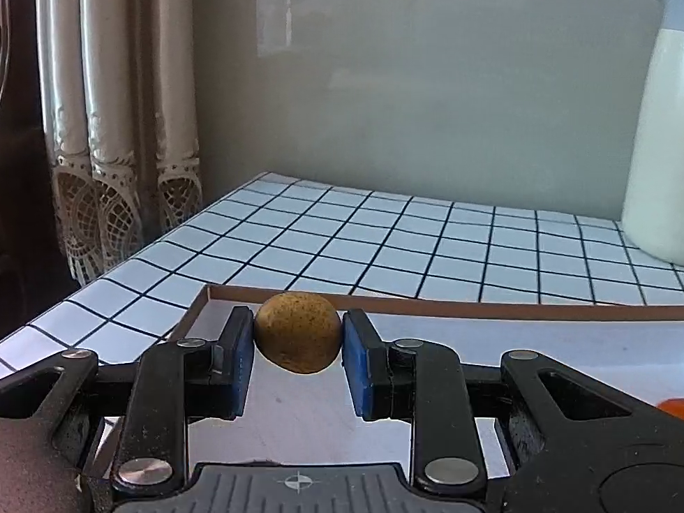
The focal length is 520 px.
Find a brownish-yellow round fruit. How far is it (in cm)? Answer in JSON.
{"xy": [297, 329], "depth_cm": 13.9}
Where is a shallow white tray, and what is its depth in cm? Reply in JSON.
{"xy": [654, 354], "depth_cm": 26.3}
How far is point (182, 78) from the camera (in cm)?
61.3
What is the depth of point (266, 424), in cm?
24.9
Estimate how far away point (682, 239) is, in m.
0.384
